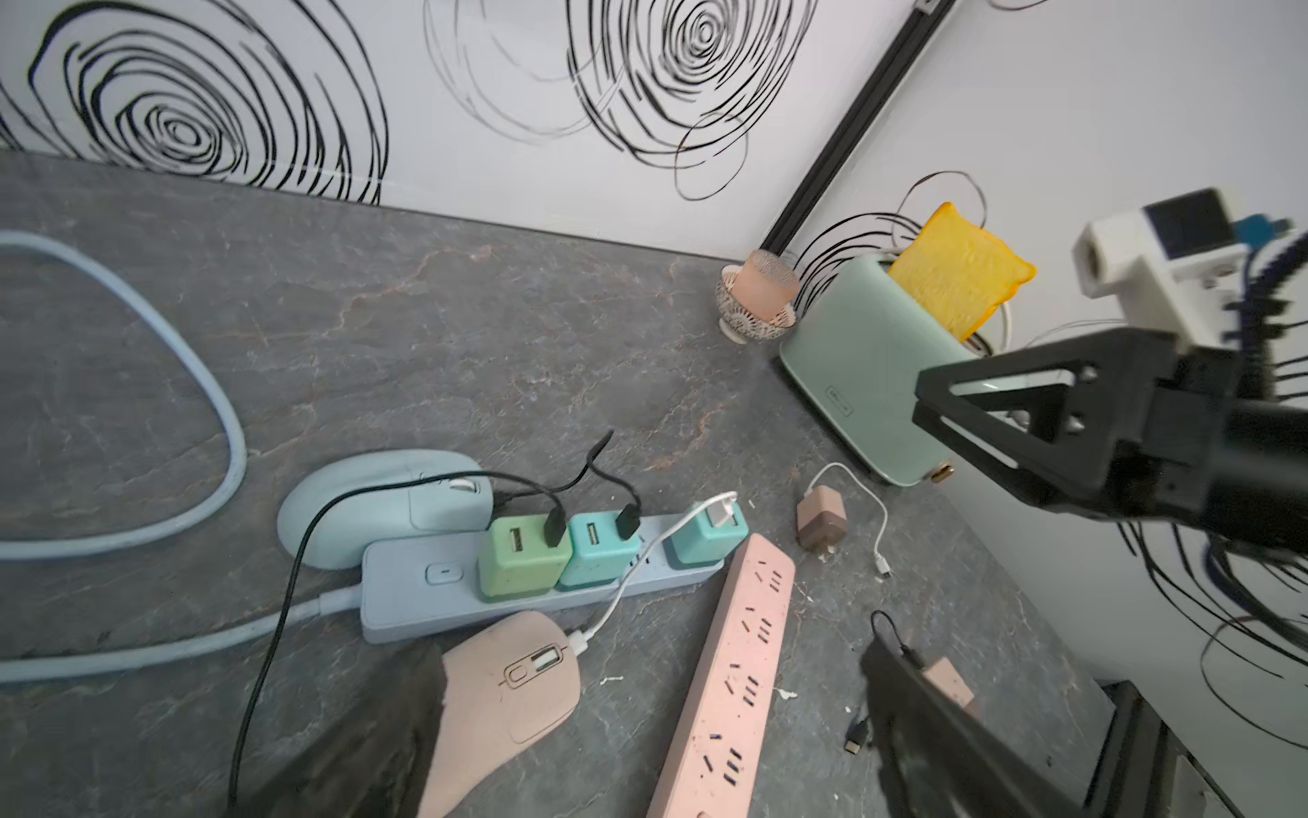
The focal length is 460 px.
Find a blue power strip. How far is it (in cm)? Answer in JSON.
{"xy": [424, 595], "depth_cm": 24.1}
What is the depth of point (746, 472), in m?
0.460
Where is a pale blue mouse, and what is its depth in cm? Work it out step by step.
Location: (382, 503)
Endpoints: (368, 452), (392, 538)
Size in pixels = sqrt((392 - 368)^2 + (538 - 452)^2) = 89 px
Real size: about 4.9 cm
Distance from the camera = focal length * real size / size in pixels = 460 * 4.9 / 89 = 25.3 cm
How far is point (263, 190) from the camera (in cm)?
40.3
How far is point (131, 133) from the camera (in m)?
0.368
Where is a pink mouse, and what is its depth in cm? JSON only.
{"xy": [509, 681], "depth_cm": 22.7}
